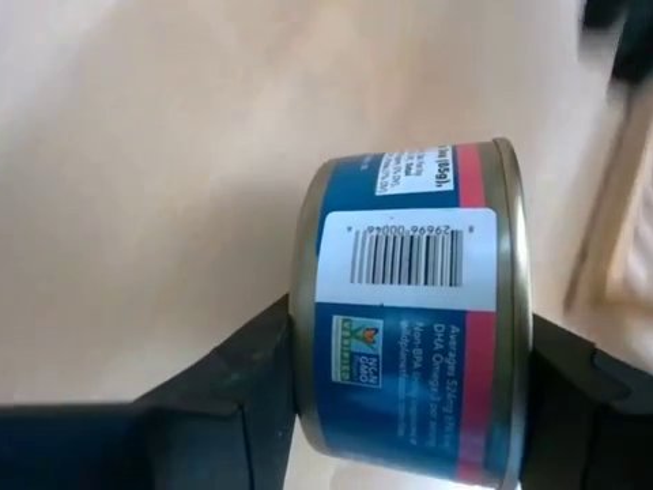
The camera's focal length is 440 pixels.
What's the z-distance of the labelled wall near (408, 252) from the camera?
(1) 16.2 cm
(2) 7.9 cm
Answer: 2
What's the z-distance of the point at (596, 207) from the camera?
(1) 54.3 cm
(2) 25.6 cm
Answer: 2
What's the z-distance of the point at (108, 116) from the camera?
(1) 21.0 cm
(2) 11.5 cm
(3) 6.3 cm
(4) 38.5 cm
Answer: 2
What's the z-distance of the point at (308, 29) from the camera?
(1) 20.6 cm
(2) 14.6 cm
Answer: 2
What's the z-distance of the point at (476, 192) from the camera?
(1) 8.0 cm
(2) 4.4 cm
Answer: 1
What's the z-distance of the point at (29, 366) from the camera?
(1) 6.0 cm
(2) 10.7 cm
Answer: 2
